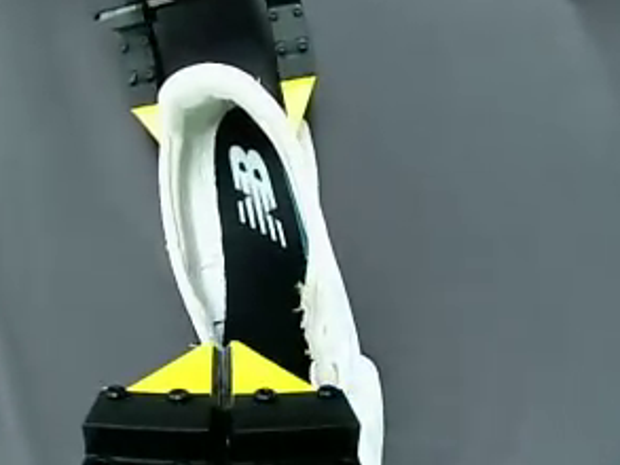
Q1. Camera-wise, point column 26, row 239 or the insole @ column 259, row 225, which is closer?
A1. the insole @ column 259, row 225

